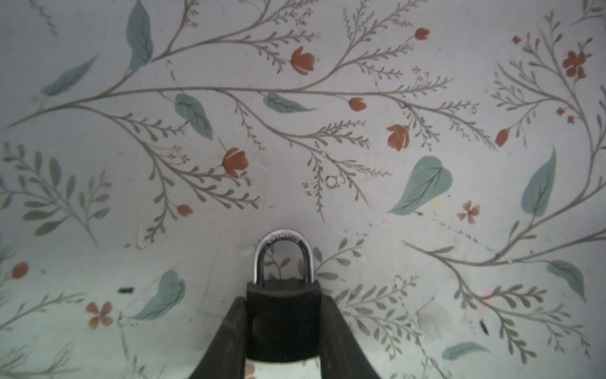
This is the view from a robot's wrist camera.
Query: Set the gripper width for the dark padlock seen at (282, 303): how wide is it? Give it in cm. Tell me briefly.
Result: For the dark padlock seen at (282, 303), the width is 3.1 centimetres.
Query: How far into the scene is the silver shackle seen at (282, 234), counting from the camera? Give it in cm. Tell me briefly.
Result: The silver shackle seen at (282, 234) has a depth from the camera of 9.5 centimetres.
